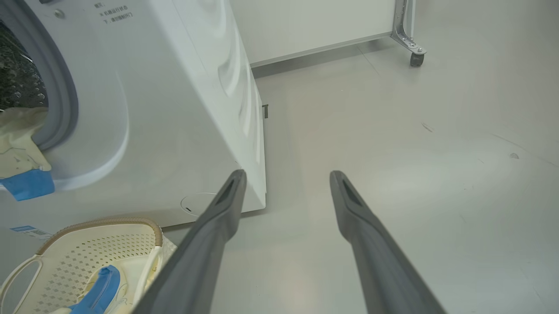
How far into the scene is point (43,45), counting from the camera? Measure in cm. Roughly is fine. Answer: approx. 21 cm
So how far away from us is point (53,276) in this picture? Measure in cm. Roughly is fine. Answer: approx. 41 cm
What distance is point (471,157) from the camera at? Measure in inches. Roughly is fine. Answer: approx. 20 in
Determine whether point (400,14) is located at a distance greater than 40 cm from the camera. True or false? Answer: true
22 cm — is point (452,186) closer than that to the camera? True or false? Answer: false
